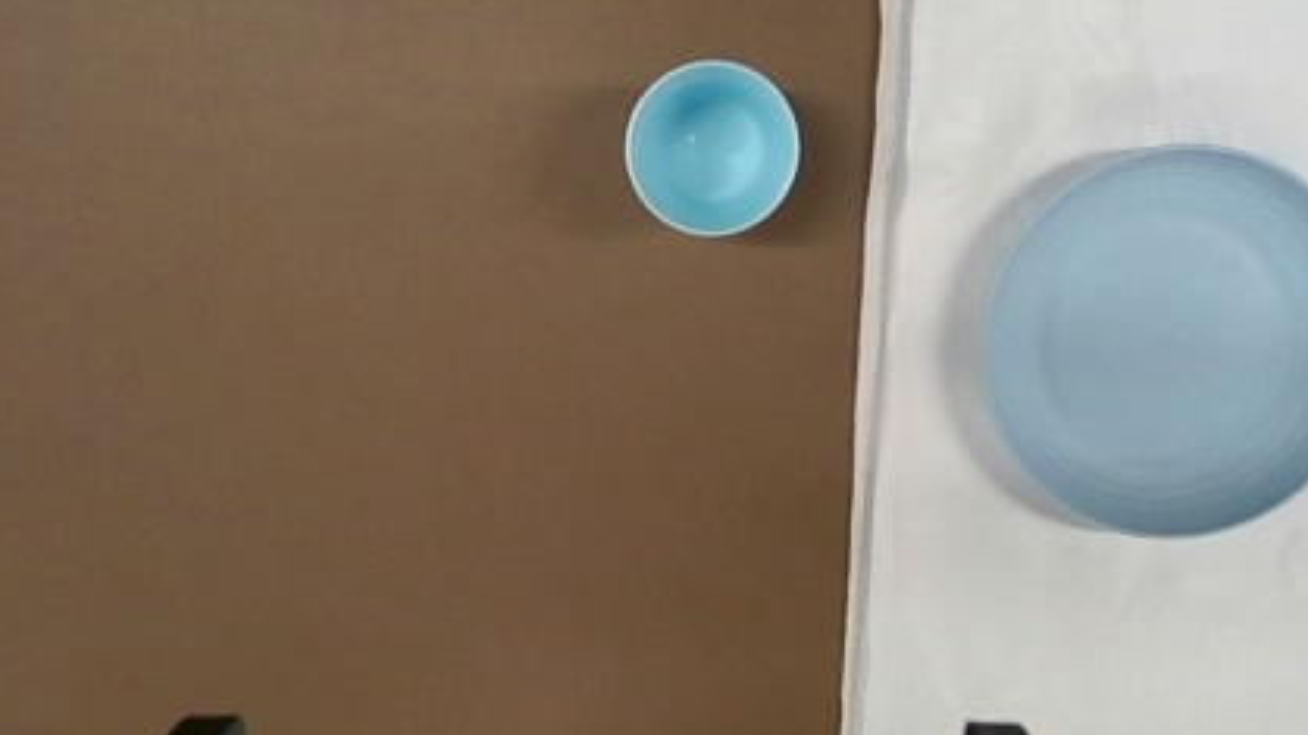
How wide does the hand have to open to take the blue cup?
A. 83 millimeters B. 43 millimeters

A

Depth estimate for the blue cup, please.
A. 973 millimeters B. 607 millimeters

B

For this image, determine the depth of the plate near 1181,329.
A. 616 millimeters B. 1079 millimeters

A

